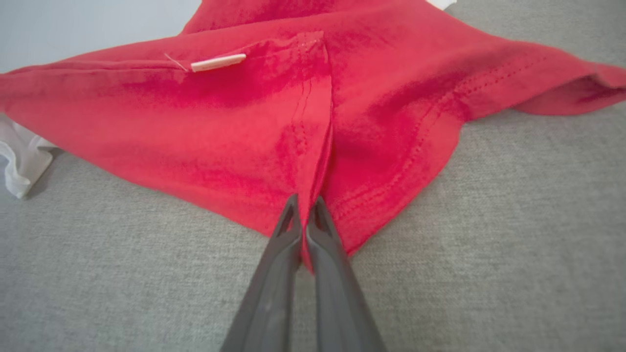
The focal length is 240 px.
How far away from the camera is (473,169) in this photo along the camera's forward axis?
0.328ft

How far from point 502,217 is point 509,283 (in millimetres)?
24

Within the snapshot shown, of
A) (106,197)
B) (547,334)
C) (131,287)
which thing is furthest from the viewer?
(106,197)

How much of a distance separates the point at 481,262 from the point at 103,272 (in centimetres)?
14.5

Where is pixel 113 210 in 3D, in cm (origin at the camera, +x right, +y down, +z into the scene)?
(-9.4, 1.7, 11.1)

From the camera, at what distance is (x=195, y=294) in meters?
0.086

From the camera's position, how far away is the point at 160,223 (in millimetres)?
104

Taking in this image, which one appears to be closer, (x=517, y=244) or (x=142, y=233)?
(x=517, y=244)

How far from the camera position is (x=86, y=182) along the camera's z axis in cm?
12.4

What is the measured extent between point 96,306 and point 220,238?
0.174 ft

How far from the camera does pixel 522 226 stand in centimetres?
8.6

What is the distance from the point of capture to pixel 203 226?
10.1 cm

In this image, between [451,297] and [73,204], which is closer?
[451,297]

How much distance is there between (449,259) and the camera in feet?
0.271

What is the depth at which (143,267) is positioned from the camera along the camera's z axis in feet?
0.309

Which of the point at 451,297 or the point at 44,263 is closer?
the point at 451,297

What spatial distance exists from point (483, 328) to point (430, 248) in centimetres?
2.7

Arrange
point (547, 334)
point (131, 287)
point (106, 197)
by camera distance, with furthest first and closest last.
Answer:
point (106, 197)
point (131, 287)
point (547, 334)

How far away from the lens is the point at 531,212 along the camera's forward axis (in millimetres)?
88

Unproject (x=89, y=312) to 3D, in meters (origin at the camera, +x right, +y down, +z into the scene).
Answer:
(-0.085, 0.053, 0.087)

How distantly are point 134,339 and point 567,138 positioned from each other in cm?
19.5

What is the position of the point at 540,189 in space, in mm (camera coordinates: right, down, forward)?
(93, 6, 93)
